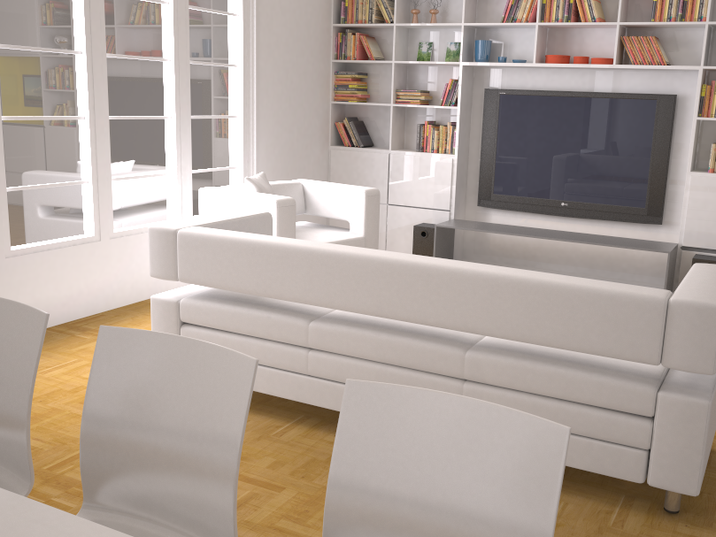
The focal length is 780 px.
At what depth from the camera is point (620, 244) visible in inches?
242

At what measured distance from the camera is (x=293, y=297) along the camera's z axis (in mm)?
3513

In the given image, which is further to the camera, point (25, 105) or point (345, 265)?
point (25, 105)

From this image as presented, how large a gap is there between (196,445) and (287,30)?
5634 millimetres

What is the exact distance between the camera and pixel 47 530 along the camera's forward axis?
4.69 feet

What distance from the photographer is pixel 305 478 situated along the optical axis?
315cm

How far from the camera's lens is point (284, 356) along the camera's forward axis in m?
3.60

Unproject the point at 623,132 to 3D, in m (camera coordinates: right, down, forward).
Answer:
(2.24, -1.15, 6.52)

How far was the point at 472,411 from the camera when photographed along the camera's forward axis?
5.04 feet

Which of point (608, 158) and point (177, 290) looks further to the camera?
point (608, 158)

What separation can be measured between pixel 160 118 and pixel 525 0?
3188 millimetres

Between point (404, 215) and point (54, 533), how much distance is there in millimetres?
6169

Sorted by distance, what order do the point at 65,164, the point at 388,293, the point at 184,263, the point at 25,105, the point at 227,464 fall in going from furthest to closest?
the point at 65,164 → the point at 25,105 → the point at 184,263 → the point at 388,293 → the point at 227,464

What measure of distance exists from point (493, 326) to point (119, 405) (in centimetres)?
159

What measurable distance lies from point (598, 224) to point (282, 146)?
288cm

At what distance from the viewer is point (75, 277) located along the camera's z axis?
5.20 metres

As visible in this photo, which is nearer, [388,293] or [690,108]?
[388,293]

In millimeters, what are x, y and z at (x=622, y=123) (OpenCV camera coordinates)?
(2227, -1222, 6518)

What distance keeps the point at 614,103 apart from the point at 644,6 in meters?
0.80

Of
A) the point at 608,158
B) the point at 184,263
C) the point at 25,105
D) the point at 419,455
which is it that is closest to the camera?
the point at 419,455

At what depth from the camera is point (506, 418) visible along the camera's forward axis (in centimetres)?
150

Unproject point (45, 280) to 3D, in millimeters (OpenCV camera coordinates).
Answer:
(-1946, 78, 4997)

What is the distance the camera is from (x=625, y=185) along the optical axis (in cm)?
659
